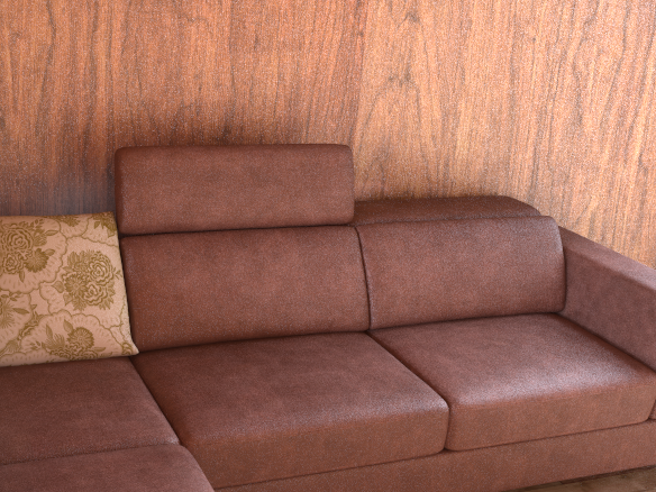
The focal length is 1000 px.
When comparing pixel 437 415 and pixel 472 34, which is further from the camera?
pixel 472 34

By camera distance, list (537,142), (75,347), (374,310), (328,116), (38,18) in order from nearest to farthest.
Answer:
(75,347) → (38,18) → (374,310) → (328,116) → (537,142)

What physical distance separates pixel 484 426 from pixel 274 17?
1.18 m

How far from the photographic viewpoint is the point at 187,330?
2.37 metres

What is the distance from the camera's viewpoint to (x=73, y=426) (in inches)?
77.2

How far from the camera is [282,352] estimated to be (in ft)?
7.85

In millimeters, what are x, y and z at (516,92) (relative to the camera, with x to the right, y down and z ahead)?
(566, -463, 3036)

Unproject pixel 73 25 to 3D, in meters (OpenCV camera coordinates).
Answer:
(-0.63, -0.54, 2.41)

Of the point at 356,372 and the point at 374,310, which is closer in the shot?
the point at 356,372

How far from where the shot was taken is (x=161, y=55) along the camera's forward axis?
253 centimetres

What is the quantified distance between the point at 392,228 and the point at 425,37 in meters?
0.58

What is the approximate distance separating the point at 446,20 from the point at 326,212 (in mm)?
704

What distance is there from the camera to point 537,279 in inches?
111

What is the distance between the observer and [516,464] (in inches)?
94.5

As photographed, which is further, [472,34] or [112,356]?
[472,34]

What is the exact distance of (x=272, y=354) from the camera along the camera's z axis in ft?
7.79

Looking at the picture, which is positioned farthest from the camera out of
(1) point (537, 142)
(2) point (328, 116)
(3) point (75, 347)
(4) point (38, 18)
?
(1) point (537, 142)

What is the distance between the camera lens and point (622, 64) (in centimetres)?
318

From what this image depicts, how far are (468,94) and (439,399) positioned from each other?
107 centimetres

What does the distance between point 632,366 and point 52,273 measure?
56.7 inches

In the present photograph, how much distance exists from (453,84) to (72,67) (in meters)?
1.12

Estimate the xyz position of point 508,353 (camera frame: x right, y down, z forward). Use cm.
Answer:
(45, 27, 252)

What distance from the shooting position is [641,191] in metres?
3.38
